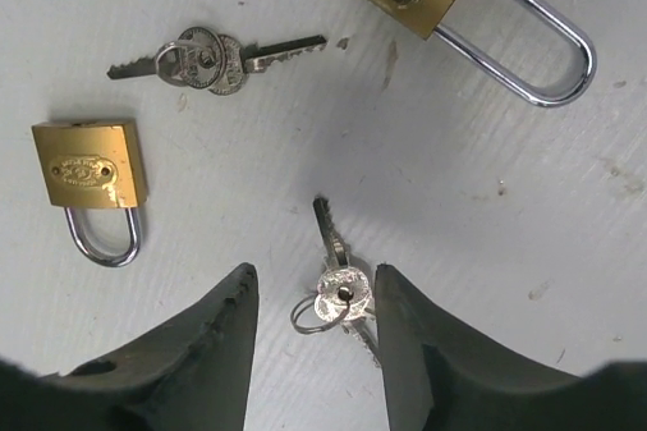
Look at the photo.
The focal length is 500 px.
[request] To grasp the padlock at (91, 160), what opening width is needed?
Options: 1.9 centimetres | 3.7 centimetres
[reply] 3.7 centimetres
